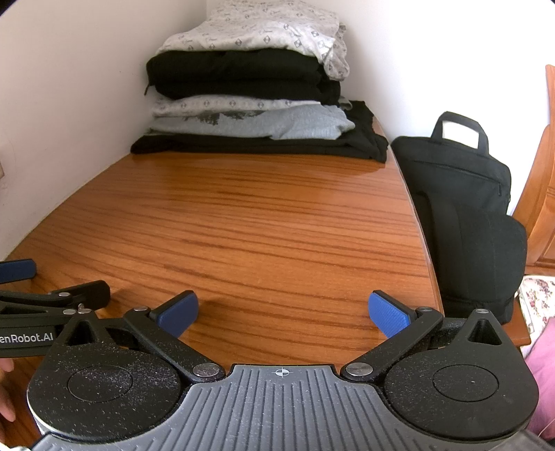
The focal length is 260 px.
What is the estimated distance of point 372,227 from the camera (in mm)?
215

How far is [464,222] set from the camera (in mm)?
443

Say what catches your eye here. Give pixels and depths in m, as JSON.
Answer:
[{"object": "carry handle", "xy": [483, 141], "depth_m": 0.528}]

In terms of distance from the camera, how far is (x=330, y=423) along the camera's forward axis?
0.125ft

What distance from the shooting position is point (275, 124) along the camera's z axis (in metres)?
0.340

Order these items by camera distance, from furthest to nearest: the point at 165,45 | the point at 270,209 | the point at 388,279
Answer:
the point at 165,45 → the point at 270,209 → the point at 388,279

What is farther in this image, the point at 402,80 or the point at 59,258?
the point at 402,80

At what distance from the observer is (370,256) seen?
0.188 m

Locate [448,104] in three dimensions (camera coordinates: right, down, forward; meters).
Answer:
(0.427, -0.312, 0.501)

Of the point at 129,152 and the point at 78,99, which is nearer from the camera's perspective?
the point at 78,99

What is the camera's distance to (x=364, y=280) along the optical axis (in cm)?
17.0

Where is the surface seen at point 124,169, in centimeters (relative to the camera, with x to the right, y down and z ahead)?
(-21.9, -8.2, 32.3)

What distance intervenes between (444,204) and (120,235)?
0.577 metres

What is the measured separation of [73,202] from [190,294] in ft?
0.895

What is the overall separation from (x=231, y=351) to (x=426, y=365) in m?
0.109

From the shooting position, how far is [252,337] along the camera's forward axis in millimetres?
140

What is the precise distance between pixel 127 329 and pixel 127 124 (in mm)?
399

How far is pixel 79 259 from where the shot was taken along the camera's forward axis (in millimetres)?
187
